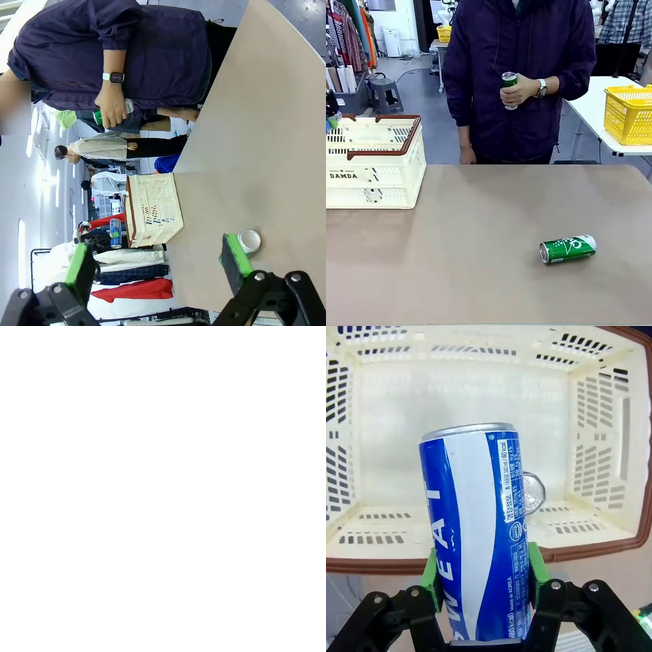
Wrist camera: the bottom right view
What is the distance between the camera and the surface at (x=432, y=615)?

3.4 inches.

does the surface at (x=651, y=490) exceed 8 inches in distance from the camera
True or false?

True.

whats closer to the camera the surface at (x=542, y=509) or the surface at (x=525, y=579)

The surface at (x=525, y=579).

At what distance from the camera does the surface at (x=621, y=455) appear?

11.4 inches.

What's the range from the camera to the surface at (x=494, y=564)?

4.2 inches.

